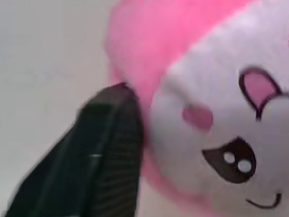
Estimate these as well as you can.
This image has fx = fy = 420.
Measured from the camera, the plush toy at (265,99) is 9 centimetres away.
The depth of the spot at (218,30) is 8 centimetres.
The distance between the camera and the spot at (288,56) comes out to 8 centimetres.
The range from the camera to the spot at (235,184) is 10 centimetres.
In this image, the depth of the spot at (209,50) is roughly 8 centimetres.
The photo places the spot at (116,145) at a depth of 8 centimetres.
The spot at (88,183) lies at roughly 7 centimetres from the camera.
